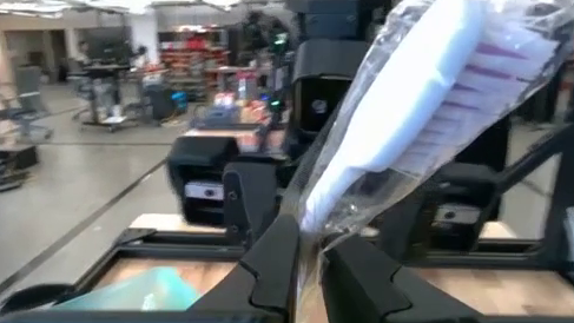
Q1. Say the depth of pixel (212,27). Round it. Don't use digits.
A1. five hundred fifteen centimetres

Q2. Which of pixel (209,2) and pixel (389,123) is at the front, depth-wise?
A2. pixel (389,123)

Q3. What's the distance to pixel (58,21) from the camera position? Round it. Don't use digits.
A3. four hundred ninety centimetres

